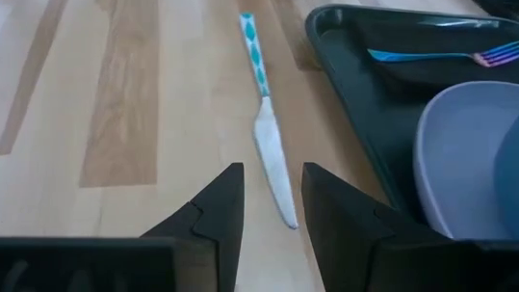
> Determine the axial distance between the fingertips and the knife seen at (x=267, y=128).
Close to 12.9cm.
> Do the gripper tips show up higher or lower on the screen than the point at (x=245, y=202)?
The gripper tips are higher in the image.
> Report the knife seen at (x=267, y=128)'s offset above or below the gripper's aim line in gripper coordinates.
You'd move 3.5cm down.
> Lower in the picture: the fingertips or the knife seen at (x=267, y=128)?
In the picture, the fingertips appear lower than the knife seen at (x=267, y=128).
